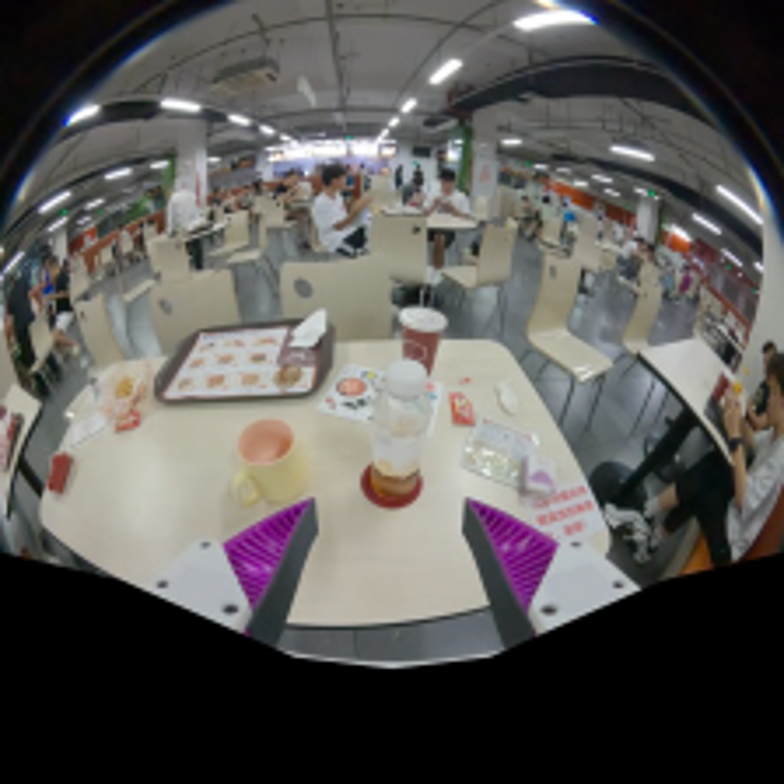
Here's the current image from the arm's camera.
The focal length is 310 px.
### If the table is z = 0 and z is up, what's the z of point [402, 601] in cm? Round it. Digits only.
0

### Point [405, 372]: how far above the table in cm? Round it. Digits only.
21

